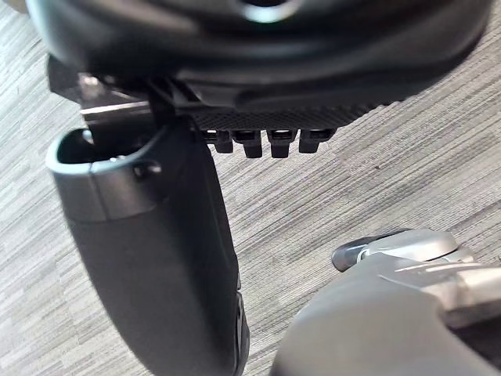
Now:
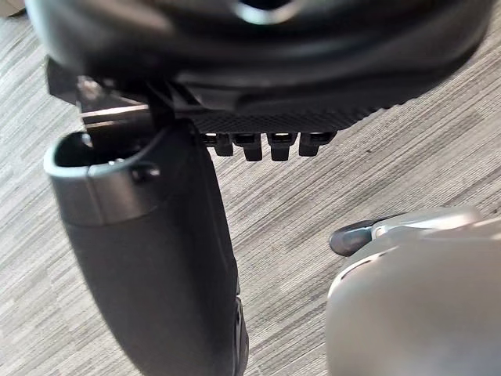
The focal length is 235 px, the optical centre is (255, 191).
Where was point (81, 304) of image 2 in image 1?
[86, 299]
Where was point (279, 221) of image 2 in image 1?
[282, 232]
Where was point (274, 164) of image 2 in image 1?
[280, 174]
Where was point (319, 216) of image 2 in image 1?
[322, 230]
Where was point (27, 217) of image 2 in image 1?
[40, 210]
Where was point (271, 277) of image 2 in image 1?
[270, 288]
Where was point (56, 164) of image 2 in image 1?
on the gripper
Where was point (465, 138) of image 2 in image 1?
[478, 160]
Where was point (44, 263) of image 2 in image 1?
[54, 256]
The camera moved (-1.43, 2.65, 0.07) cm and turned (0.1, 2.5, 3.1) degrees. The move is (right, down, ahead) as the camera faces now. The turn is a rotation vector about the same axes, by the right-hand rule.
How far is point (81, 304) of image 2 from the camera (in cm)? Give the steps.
In image 1: (86, 299)
Lens distortion: small
With the camera's turn undone = (86, 299) rotated by (-0.1, -2.5, -3.1) degrees = (76, 313)
Parallax in y = 313 - 304 = 9 px, too small to triangulate
Depth by eye ~ 74.2 cm
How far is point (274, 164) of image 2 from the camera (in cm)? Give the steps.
In image 1: (280, 174)
Lens distortion: small
With the camera's turn undone = (280, 174) rotated by (-0.1, -2.5, -3.1) degrees = (269, 173)
Parallax in y = 173 - 164 = 9 px, too small to triangulate
Depth by eye ~ 61.3 cm
